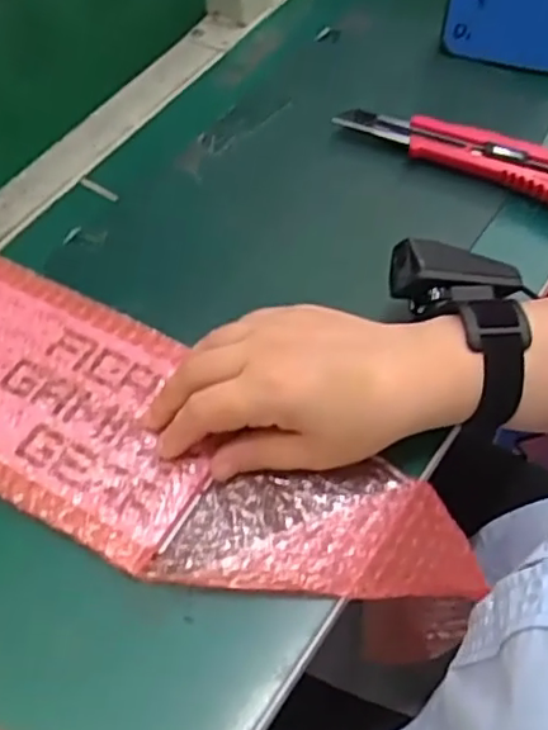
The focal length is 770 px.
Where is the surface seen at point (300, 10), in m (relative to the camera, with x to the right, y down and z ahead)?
(0.021, -0.280, 0.620)

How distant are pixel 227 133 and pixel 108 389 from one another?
0.738 ft

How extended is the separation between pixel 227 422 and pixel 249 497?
49mm

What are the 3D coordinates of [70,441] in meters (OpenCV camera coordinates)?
(-0.108, 0.041, 0.409)

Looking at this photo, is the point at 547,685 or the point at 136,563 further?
the point at 136,563

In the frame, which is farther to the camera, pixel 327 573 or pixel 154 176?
pixel 154 176

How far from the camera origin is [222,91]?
56.7cm

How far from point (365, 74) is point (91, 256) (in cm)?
24.8

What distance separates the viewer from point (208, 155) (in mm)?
543

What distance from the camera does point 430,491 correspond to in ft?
1.299

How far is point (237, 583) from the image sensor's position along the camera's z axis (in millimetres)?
360

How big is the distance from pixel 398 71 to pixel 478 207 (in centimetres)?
14.7

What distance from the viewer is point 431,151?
0.506 meters

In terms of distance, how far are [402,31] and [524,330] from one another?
12.93 inches

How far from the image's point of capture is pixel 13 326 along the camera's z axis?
17.88 inches

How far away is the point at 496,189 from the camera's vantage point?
0.494 meters

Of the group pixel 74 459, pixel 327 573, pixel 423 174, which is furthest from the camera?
pixel 423 174

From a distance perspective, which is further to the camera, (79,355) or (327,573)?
(79,355)

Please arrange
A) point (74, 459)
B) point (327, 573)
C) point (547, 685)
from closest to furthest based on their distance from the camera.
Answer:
point (547, 685) → point (327, 573) → point (74, 459)

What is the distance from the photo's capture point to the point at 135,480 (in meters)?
0.394

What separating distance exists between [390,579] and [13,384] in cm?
23.0

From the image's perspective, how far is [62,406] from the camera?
1.377 ft

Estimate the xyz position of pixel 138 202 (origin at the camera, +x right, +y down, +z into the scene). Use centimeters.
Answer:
(-9.0, -10.8, 52.0)
